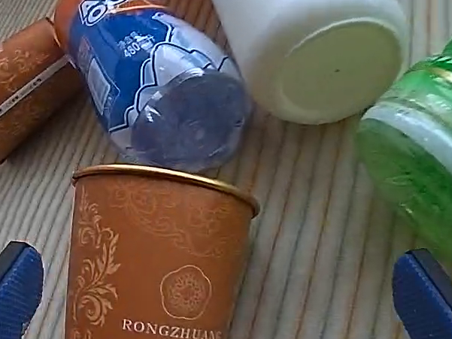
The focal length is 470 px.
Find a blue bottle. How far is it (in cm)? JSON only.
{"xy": [151, 77], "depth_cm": 18.1}
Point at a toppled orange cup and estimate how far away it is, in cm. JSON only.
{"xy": [4, 95], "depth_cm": 26.3}
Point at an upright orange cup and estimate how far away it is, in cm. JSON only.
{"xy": [153, 302], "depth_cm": 13.5}
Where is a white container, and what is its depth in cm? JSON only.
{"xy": [304, 17], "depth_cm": 15.7}
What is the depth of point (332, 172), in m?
0.193
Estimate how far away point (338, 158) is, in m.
0.195
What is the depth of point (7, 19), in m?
0.423
